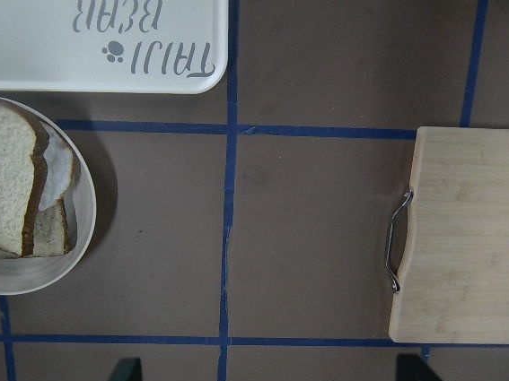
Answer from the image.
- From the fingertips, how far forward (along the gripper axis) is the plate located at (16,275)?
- 28.2 cm.
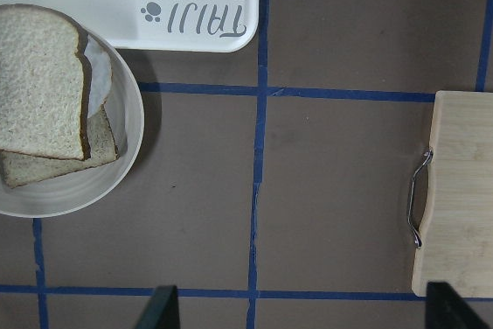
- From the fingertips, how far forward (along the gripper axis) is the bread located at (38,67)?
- 18.0 cm.
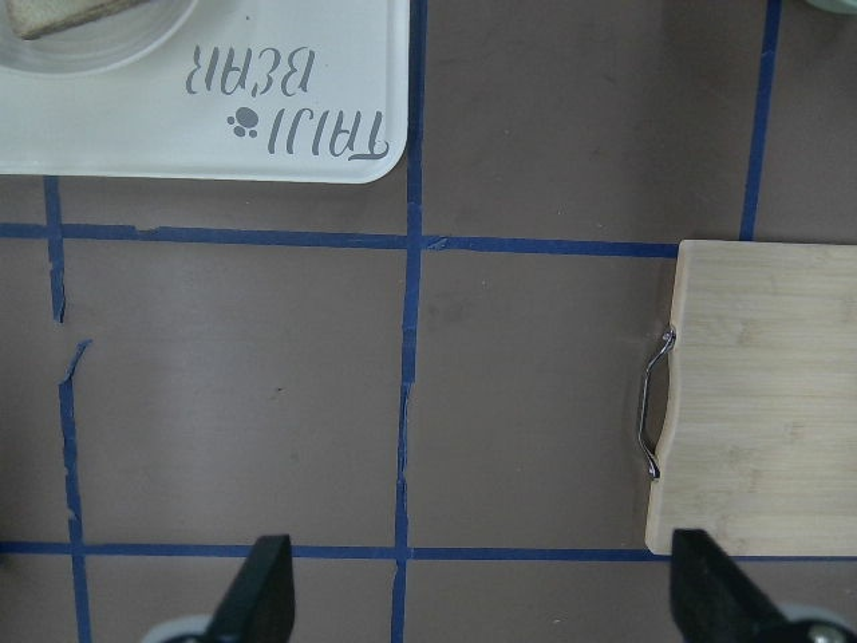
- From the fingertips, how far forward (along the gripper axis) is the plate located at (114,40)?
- 26.1 cm.
